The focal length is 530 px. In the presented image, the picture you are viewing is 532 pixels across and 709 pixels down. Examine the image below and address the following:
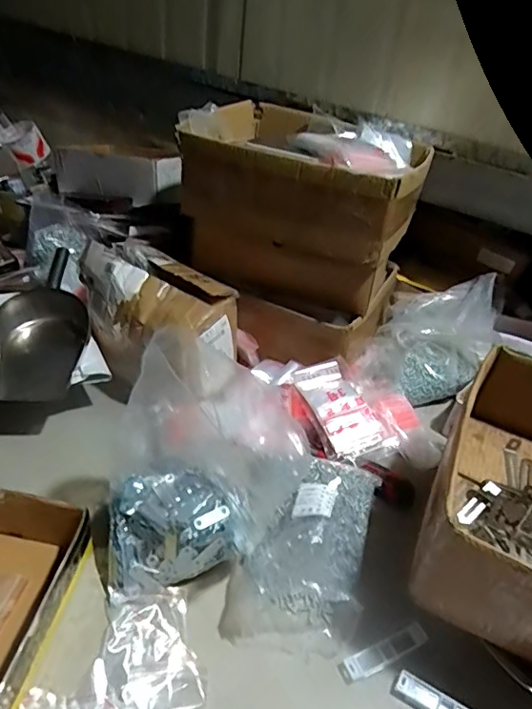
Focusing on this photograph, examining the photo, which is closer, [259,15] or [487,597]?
[487,597]

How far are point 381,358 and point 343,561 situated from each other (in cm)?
36.1

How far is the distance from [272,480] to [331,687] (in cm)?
22.0

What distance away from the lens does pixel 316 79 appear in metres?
0.902

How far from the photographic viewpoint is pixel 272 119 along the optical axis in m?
0.913

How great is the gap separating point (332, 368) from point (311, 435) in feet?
0.358

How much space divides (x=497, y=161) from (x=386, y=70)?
224mm

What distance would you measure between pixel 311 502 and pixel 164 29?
3.060 ft

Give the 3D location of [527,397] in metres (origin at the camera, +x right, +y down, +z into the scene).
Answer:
(0.319, 0.053, 0.651)

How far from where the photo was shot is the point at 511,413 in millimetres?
665

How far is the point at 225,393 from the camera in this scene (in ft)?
2.564

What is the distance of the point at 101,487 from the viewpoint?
2.160ft

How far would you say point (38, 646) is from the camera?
46.4 cm

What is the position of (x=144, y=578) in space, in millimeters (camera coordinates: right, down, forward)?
(-126, 234, 556)

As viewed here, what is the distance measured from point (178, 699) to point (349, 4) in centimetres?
94.1

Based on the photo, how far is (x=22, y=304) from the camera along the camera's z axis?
738 mm

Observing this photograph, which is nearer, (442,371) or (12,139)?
(442,371)

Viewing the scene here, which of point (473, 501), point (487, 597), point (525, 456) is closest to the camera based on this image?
point (487, 597)

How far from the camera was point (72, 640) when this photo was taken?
0.517m

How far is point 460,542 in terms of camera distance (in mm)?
440

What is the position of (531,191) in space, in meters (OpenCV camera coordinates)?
(0.384, -0.236, 0.772)

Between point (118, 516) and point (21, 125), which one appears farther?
point (21, 125)

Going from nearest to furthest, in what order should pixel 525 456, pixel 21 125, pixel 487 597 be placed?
pixel 487 597
pixel 525 456
pixel 21 125
